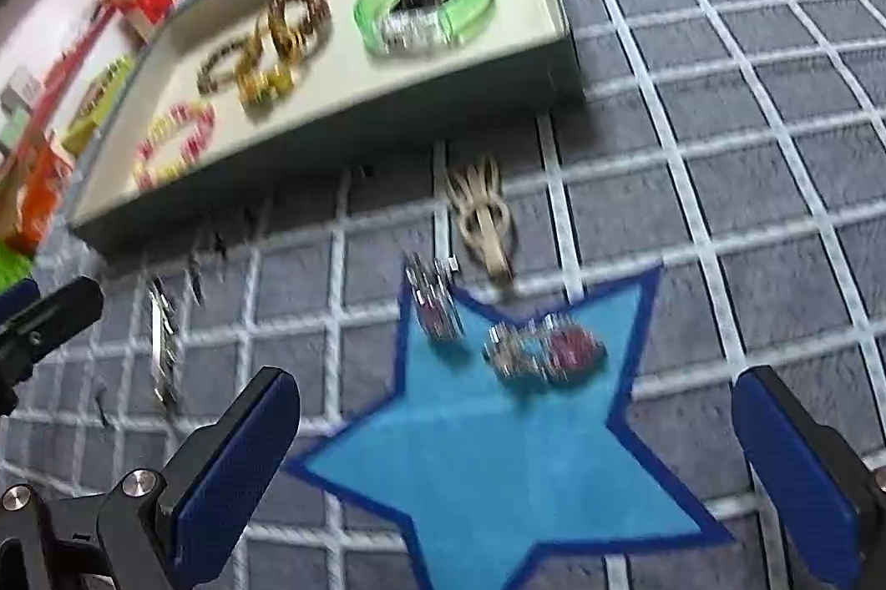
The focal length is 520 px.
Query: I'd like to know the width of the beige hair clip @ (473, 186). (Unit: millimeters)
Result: Looks like 19 mm.
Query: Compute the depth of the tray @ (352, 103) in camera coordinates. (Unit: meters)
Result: 0.179 m from the camera.
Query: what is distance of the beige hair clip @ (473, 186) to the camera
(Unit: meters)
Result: Somewhere near 0.188 m.
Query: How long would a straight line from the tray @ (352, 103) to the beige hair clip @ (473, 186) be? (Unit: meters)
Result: roughly 0.055 m
